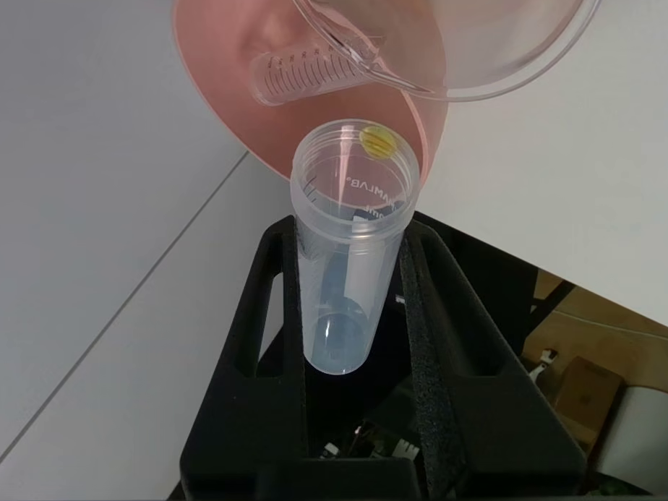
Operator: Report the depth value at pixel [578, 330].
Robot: 165.3 cm
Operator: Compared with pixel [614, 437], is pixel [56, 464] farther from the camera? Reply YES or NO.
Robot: NO
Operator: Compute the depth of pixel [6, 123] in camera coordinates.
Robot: 24.5 cm
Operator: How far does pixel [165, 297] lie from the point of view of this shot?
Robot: 44.6 cm
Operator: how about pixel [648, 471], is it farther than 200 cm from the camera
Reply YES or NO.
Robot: NO
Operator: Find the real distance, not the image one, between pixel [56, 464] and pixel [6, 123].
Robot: 31.5 cm
